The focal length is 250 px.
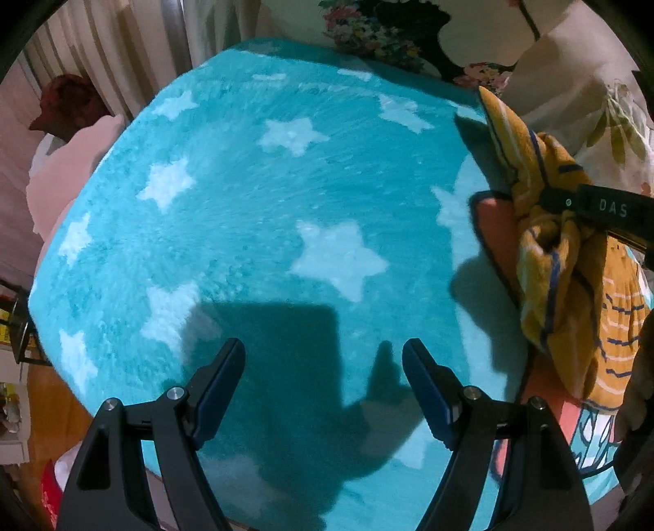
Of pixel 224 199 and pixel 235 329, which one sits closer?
pixel 235 329

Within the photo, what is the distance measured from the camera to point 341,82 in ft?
0.713

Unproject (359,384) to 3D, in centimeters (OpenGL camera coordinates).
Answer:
(2.0, -6.4, -13.3)

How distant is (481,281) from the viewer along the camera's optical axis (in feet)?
0.518

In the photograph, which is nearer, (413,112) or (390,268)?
(390,268)

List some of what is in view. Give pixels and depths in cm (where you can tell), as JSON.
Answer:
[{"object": "sweater", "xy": [547, 228]}, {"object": "pink cloth", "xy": [62, 171]}, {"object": "blanket", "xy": [265, 204], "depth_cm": 16.5}]

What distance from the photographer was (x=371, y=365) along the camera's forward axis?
0.137 m

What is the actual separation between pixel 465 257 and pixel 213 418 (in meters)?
0.180

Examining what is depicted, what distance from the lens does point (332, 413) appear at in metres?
0.127

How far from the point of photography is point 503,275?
0.161 metres

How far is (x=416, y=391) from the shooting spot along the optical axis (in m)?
0.093

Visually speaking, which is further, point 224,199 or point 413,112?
point 413,112

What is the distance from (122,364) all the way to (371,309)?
0.174m

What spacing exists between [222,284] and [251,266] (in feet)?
0.072

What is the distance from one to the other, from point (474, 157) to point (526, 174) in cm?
6.5

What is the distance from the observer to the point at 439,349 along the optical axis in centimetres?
14.2

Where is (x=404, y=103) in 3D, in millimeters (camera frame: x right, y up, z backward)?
(84, 180, -213)

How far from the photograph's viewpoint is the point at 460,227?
17.1cm
